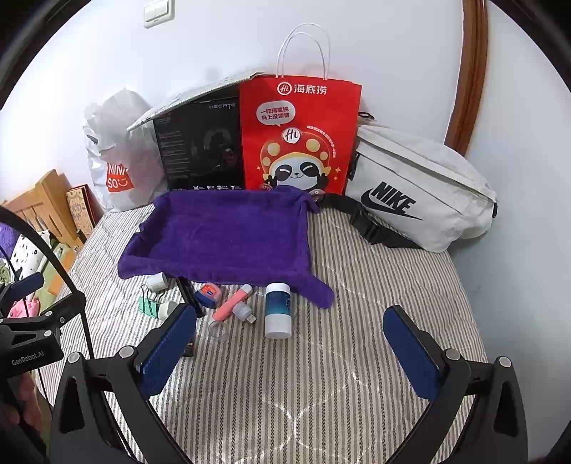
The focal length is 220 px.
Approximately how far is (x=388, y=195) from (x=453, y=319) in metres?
0.271

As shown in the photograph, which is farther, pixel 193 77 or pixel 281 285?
pixel 193 77

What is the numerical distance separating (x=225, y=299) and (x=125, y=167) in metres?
0.365

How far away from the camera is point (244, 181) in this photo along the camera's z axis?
19.44 inches

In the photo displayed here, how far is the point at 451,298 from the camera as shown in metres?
0.325

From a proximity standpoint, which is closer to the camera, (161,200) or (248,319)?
(248,319)

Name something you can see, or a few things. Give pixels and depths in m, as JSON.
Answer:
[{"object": "blue-and-white bottle", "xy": [277, 309], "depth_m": 0.282}, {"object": "bed", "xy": [357, 374], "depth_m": 0.246}]

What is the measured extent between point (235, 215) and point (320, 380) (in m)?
0.351

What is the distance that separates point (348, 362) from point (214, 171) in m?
0.466

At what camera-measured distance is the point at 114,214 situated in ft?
1.525

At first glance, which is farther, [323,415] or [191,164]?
[191,164]

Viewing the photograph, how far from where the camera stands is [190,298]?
304 millimetres

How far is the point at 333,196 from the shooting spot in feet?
1.557

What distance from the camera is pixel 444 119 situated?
412 mm

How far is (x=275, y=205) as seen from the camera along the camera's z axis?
0.458 metres

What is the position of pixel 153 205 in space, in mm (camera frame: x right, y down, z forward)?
(-355, -98, 487)

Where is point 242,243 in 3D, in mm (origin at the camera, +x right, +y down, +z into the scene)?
(-87, 1, 399)

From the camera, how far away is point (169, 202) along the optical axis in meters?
0.452
